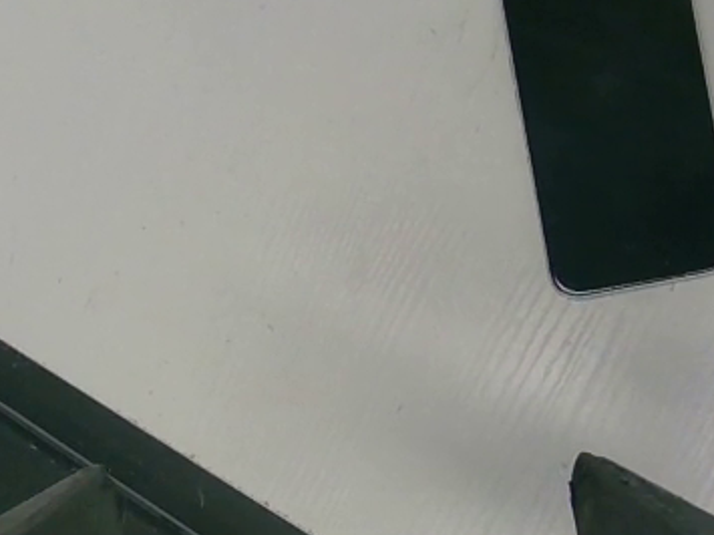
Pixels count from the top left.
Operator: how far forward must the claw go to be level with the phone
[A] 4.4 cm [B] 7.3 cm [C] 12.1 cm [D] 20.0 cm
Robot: [D]
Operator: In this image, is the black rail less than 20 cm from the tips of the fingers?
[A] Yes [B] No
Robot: [B]
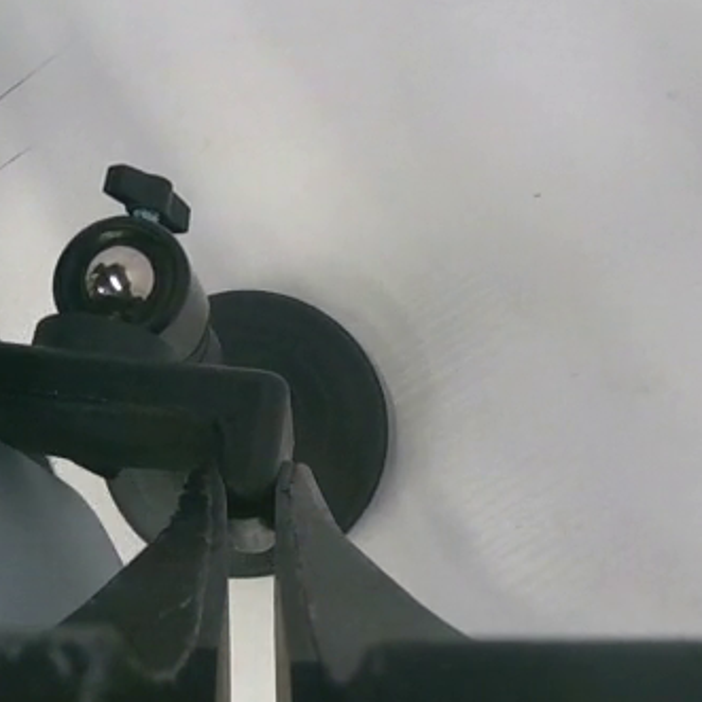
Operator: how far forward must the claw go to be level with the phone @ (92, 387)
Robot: 0.5 cm
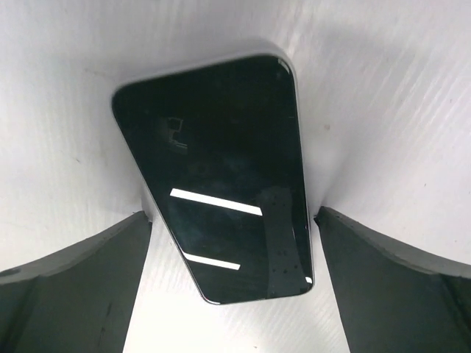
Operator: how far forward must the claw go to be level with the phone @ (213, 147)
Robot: 0.9 cm
